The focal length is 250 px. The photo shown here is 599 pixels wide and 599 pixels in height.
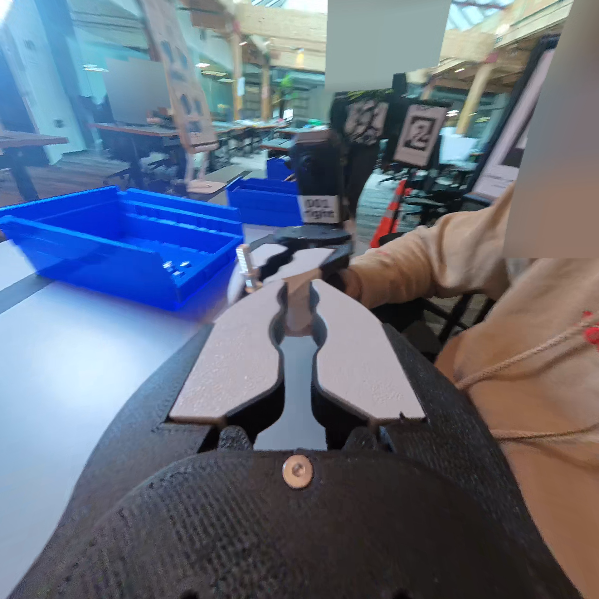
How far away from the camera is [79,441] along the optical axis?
0.22 metres

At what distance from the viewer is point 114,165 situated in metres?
4.39

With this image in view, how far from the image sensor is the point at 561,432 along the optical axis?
0.19 meters

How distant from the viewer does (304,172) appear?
23.0 cm

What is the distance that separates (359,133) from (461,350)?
1380 mm

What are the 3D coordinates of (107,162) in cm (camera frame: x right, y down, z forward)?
(-340.9, -243.3, 446.9)

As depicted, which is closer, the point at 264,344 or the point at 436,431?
the point at 436,431

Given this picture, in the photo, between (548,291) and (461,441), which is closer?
(461,441)

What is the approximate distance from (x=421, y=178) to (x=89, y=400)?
394.9 centimetres

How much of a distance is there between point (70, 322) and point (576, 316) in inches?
22.04

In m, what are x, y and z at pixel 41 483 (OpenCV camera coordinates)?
(-0.200, 0.143, 0.195)

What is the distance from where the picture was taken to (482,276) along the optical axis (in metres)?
0.35

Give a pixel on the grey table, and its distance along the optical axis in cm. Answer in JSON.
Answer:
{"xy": [81, 372], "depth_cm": 27.7}

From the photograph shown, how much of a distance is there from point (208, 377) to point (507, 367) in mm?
285

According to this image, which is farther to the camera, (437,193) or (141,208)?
(437,193)

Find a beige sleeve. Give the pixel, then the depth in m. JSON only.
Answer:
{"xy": [421, 265], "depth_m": 0.382}

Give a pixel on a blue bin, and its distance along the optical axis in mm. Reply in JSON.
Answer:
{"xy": [97, 259], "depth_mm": 346}

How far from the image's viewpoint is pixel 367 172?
1.47 metres

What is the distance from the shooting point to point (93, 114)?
2.99 metres

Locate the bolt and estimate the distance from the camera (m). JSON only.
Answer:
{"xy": [246, 265], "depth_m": 0.143}

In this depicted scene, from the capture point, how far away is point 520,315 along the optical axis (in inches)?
10.10
